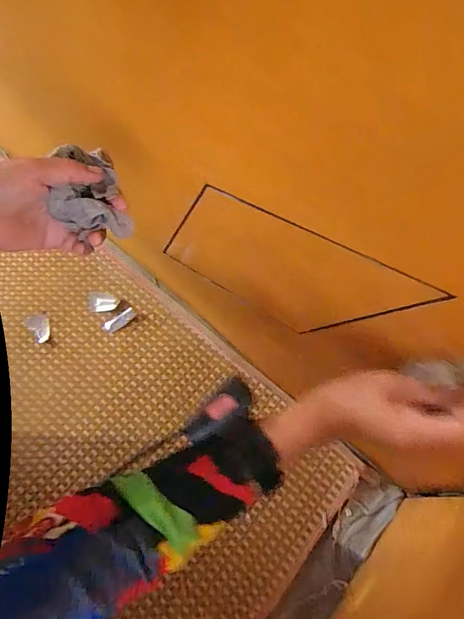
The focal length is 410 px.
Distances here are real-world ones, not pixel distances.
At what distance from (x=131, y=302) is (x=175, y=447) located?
0.37 metres

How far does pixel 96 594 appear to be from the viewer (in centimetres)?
28.4

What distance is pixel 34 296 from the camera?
0.70 meters

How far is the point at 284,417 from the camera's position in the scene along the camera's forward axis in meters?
0.36

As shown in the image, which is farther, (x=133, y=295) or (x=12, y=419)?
(x=133, y=295)

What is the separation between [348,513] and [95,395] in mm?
412

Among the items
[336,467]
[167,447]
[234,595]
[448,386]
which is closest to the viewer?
[448,386]

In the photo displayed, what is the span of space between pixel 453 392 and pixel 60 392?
0.54 metres

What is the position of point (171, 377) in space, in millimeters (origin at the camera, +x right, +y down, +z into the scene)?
(-96, 108, 658)

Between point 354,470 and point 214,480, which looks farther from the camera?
point 354,470

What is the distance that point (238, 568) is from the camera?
1.848 ft

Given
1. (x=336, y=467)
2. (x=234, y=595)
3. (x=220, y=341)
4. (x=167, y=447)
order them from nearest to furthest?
(x=167, y=447), (x=234, y=595), (x=336, y=467), (x=220, y=341)

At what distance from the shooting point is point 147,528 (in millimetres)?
330

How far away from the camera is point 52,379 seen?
2.112 ft

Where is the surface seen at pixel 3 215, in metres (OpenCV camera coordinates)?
(-0.185, -0.076, 0.335)

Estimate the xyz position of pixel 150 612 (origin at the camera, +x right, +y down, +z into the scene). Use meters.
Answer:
(-0.106, 0.394, 0.539)

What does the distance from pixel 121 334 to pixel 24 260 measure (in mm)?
220

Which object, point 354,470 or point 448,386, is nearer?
point 448,386

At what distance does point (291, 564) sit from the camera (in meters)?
0.56

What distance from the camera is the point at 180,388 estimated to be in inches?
25.60

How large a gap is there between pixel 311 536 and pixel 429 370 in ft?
1.20

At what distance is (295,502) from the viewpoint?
59.8 cm

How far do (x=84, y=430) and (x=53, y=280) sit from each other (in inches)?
10.34
